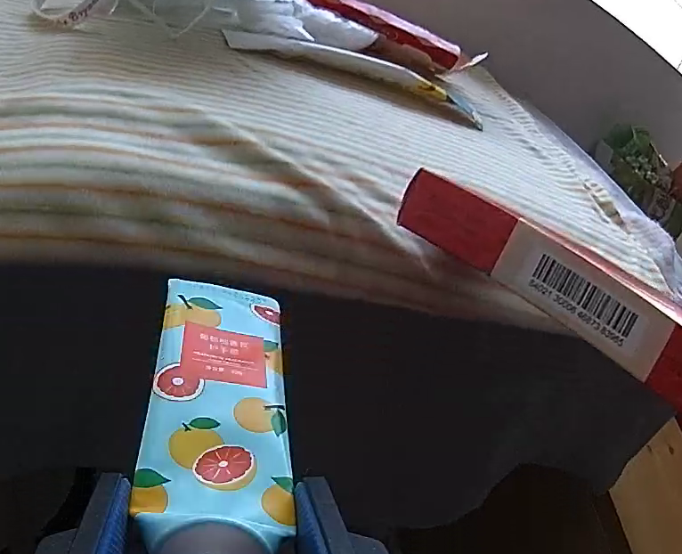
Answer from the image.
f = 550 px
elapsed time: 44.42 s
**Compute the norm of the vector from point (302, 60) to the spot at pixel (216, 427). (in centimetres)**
roughly 28.9 centimeters

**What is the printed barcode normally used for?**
It is scanned to identify a product.

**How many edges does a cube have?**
Twelve edges

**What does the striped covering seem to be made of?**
Woven fabric

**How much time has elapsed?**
The elapsed time is 44.42 s.

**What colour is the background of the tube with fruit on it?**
It is light blue.

